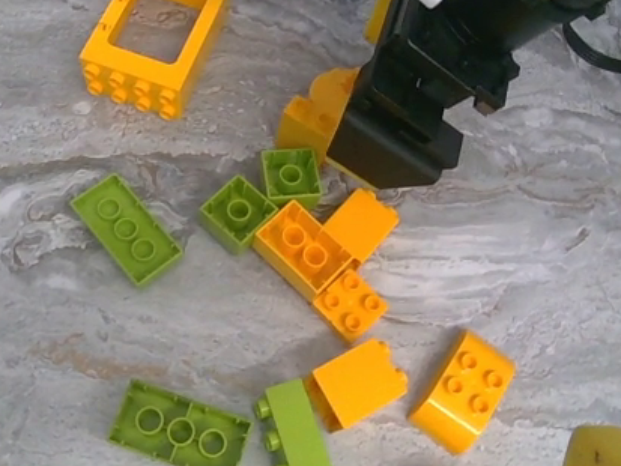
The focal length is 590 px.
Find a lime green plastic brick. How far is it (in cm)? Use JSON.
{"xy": [161, 424], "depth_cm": 28.1}
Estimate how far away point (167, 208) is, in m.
0.351
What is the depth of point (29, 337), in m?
0.313
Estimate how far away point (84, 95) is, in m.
0.375
